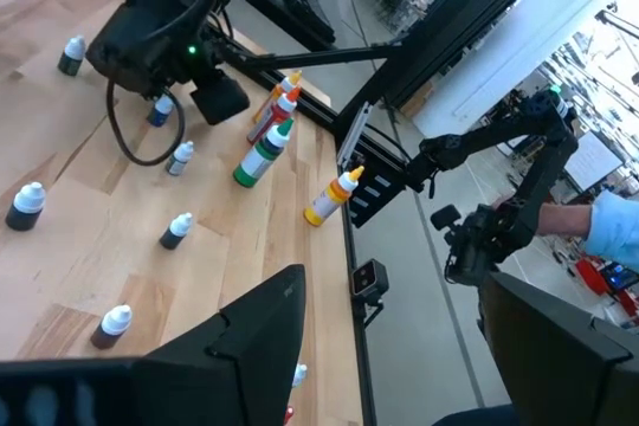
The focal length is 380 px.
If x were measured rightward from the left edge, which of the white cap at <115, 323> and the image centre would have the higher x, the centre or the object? The centre
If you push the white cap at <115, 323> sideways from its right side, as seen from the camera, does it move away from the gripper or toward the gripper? Away from the gripper
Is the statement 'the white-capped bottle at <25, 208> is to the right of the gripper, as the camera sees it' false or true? False
